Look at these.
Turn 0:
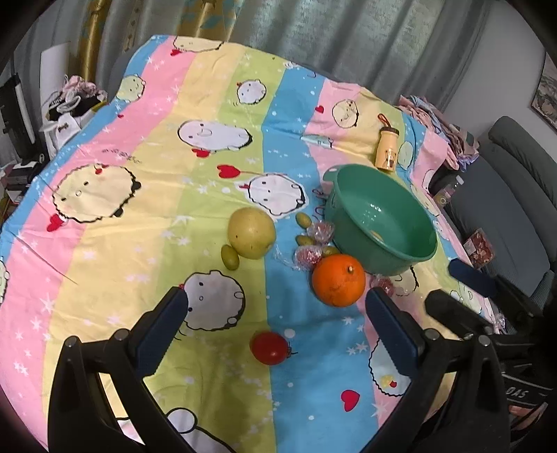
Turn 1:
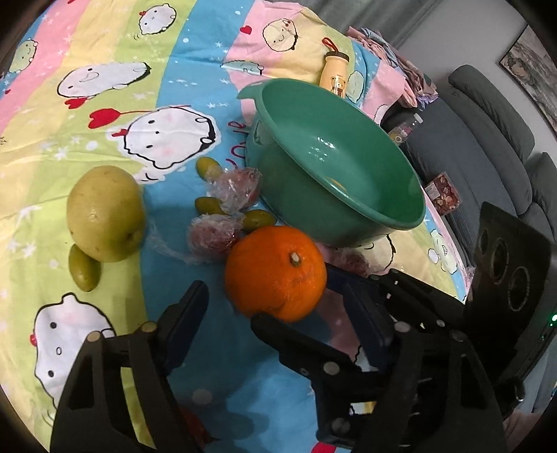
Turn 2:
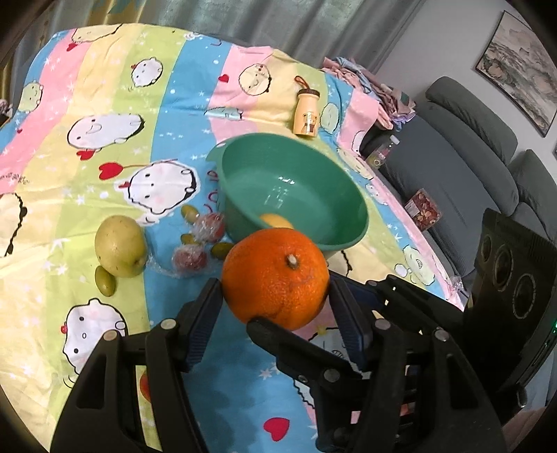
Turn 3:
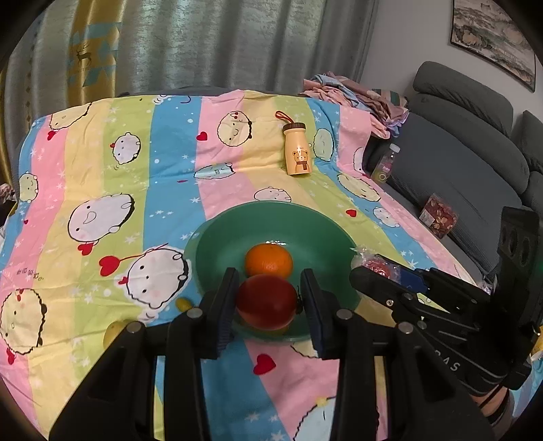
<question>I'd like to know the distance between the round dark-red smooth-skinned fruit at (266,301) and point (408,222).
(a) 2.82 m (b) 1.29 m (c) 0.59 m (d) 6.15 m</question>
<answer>c</answer>
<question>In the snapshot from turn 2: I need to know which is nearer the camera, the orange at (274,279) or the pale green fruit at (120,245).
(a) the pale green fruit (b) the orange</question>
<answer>b</answer>
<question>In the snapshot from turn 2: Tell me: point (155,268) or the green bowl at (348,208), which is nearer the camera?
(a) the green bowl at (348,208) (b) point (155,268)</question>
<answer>b</answer>
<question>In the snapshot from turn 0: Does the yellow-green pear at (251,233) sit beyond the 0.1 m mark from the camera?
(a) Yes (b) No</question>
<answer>a</answer>
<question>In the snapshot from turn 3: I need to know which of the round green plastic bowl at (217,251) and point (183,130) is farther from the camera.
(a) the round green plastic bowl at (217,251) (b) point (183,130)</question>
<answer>b</answer>
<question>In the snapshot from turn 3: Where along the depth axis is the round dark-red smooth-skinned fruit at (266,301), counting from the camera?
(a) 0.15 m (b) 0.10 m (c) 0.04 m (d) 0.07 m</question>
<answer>b</answer>
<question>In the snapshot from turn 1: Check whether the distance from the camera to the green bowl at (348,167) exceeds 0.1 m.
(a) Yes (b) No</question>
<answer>a</answer>
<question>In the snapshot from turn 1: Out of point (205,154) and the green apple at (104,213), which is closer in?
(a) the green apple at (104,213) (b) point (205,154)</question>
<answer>a</answer>
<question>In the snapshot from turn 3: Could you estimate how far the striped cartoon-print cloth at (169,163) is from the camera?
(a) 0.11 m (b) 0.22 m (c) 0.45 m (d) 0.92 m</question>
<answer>c</answer>
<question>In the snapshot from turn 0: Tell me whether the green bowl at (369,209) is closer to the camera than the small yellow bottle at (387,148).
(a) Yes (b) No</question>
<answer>a</answer>
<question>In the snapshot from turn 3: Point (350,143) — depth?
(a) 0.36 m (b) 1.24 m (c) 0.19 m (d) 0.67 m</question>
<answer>d</answer>
